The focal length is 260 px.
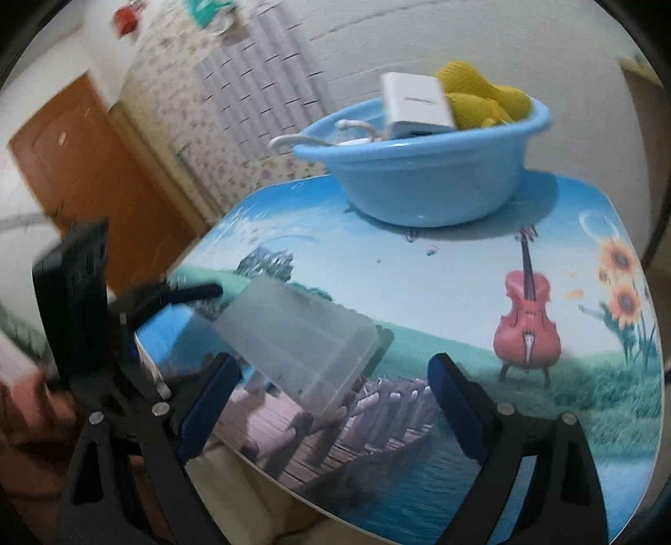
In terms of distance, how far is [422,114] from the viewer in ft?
0.36

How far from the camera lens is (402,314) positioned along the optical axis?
16.6 centimetres

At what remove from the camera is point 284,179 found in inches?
43.90

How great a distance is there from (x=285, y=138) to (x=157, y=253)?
215.0 centimetres

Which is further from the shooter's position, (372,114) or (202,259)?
(202,259)

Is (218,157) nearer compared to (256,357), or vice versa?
(256,357)

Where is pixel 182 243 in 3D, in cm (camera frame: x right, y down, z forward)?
(-131.1, -33.8, 195.8)

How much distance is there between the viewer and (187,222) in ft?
6.31

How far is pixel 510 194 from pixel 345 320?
18.0 centimetres

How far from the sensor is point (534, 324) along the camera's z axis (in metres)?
0.12

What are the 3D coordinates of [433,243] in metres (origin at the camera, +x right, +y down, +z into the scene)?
(0.083, -0.032, 0.200)

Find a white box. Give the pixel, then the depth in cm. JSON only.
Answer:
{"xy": [415, 105], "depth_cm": 11.2}

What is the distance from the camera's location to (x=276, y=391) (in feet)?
0.52

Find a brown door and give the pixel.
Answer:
(84, 159)

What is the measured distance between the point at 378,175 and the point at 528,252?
0.425ft

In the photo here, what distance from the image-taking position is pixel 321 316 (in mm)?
152

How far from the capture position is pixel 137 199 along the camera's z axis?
5.050 feet

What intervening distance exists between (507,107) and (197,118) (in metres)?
1.42

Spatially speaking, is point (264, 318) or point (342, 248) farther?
point (342, 248)
